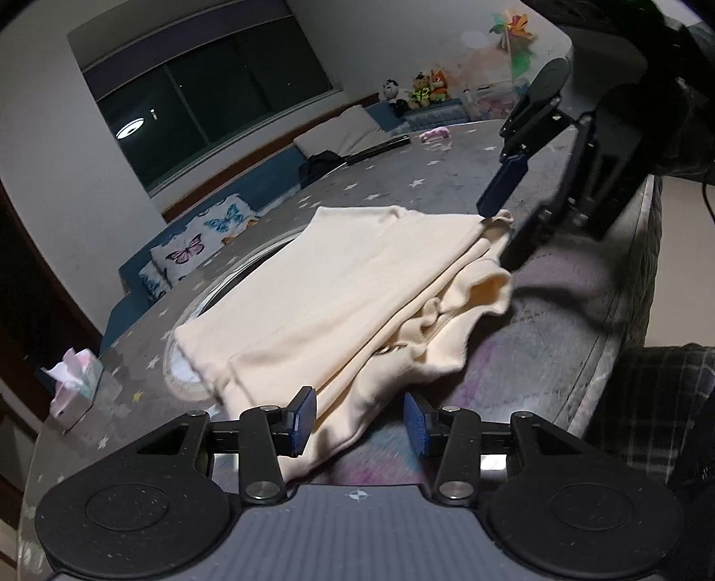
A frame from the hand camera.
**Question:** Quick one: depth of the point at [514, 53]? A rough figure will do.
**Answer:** 5 feet

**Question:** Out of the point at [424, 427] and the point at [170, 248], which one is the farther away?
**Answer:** the point at [170, 248]

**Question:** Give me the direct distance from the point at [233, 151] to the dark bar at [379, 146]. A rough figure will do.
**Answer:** 7 feet

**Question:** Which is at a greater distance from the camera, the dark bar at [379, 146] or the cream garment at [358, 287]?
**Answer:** the dark bar

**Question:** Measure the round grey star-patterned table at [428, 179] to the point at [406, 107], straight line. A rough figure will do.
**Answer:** 7 feet

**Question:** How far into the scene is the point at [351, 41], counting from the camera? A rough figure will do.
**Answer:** 7 feet

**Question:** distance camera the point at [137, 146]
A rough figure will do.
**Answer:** 6 feet

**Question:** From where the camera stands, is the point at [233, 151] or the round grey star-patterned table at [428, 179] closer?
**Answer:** the round grey star-patterned table at [428, 179]

